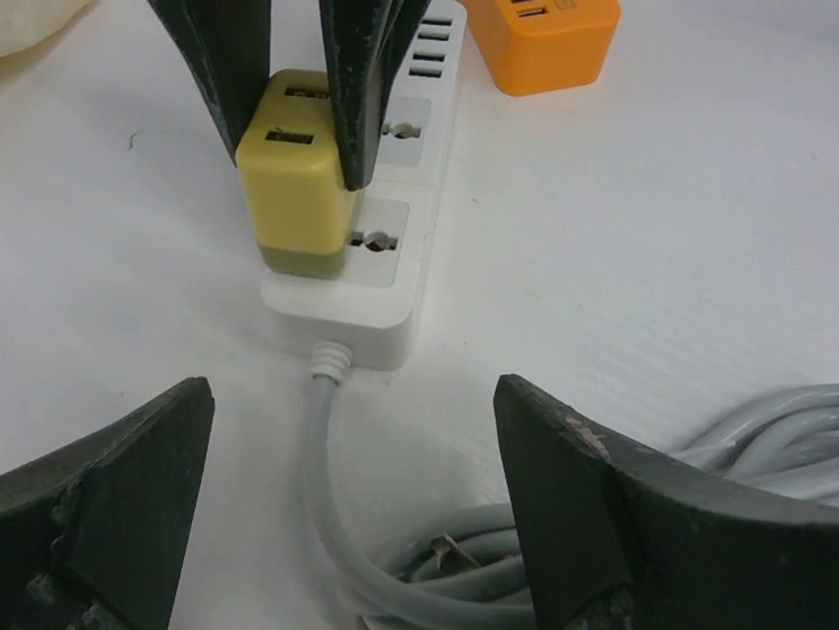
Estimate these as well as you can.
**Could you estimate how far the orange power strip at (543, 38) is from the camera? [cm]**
It's roughly 23.0cm from the lens.

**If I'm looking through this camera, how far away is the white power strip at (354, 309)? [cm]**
Approximately 17.3cm.

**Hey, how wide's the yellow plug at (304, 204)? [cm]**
I'd say 2.6cm.

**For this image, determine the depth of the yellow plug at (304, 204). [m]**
I'd estimate 0.147m.

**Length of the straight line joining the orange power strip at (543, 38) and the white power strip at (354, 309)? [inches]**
The distance is about 5.8in.

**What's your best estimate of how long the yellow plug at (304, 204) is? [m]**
Around 0.057m long.

